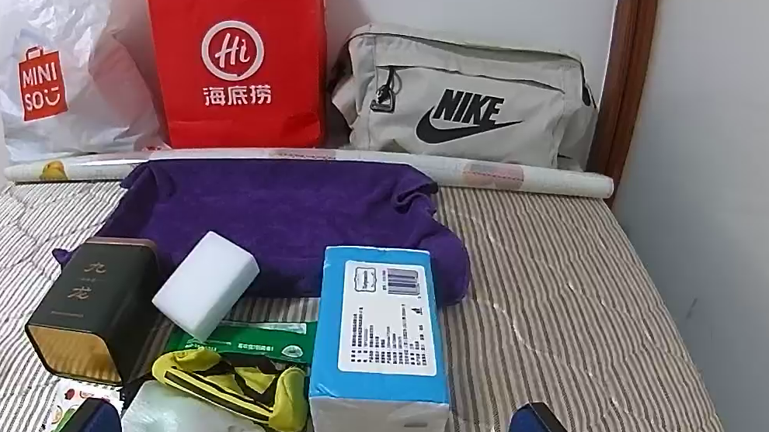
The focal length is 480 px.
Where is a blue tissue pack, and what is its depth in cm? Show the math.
Pixel: (377, 370)
Edge pixels: (315, 343), (442, 348)
Size in pixels = √((442 − 315)² + (348 − 343)²) = 127 px
Physical size ≈ 8.6 cm
Depth = focal length × physical size / size in pixels = 480 × 8.6 / 127 = 32.5 cm
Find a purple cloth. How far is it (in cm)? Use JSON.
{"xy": [282, 209], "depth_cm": 54.9}
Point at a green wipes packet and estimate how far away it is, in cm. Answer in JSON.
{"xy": [282, 342], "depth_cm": 39.2}
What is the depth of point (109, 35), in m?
0.55
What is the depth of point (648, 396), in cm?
33.5
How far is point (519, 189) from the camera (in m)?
0.59
